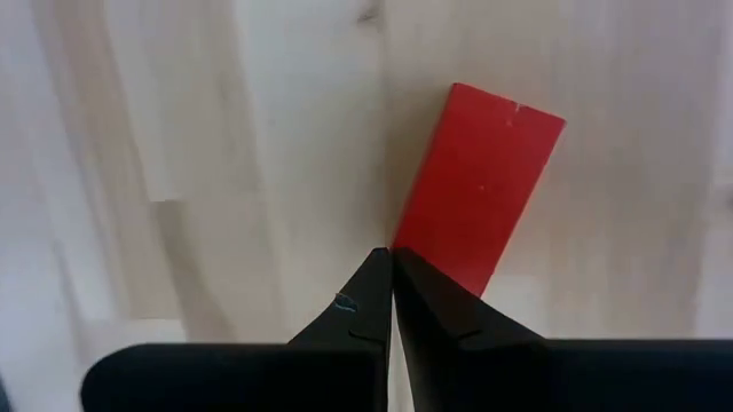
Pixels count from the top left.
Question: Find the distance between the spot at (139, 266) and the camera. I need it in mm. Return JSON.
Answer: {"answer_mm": 137}

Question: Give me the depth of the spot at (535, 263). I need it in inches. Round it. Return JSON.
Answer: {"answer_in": 5}

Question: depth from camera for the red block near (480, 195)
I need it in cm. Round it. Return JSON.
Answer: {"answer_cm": 10}

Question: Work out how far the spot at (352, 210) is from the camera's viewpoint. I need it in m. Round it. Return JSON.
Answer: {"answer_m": 0.12}

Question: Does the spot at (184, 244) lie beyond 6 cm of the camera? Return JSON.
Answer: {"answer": true}

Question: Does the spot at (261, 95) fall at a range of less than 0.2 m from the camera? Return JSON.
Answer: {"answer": true}

